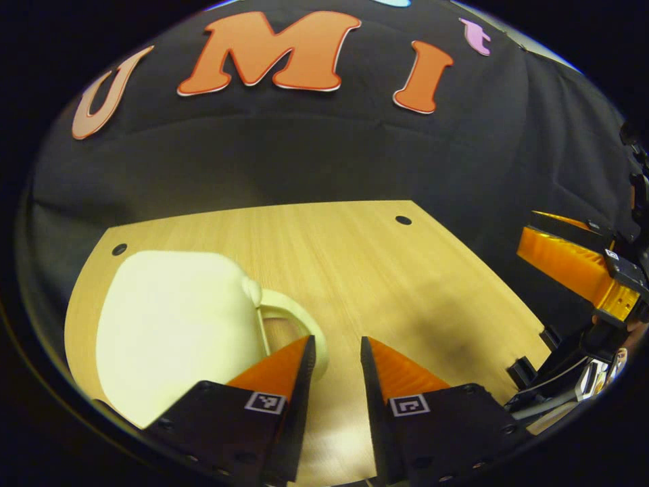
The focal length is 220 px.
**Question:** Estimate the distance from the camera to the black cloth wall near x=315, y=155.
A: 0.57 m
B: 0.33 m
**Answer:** A

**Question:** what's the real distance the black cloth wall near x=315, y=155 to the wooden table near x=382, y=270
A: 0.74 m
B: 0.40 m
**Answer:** B

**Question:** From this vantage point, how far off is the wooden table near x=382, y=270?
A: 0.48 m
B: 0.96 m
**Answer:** A

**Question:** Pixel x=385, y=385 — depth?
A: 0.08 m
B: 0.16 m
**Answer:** A

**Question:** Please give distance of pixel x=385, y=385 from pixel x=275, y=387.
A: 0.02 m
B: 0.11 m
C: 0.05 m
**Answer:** C

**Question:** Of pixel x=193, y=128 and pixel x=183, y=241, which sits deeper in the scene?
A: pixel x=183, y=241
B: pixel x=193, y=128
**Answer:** A

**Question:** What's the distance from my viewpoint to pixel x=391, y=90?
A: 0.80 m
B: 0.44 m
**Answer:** B

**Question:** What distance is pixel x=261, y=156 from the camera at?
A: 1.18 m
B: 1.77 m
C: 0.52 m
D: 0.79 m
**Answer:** C

